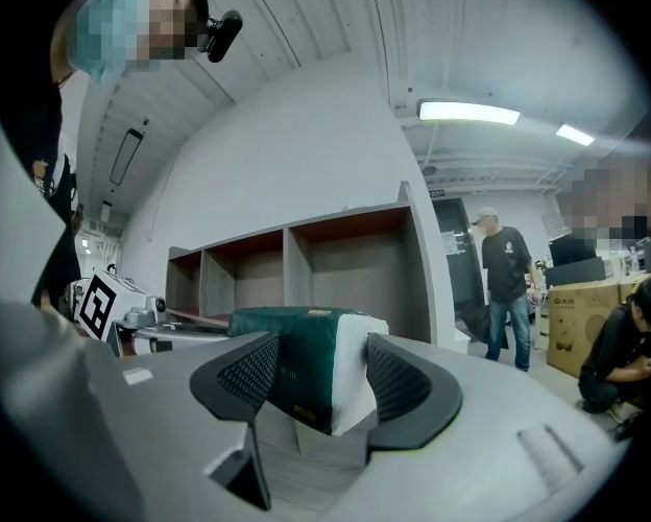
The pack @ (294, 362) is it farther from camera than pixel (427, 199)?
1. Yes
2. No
2
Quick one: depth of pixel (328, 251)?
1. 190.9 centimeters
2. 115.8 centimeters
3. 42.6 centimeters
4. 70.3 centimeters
3
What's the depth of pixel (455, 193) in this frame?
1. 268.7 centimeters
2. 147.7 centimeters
1
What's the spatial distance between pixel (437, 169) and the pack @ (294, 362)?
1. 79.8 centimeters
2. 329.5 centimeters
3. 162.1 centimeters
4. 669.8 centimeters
2
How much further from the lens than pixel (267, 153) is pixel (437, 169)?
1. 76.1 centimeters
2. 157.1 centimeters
2
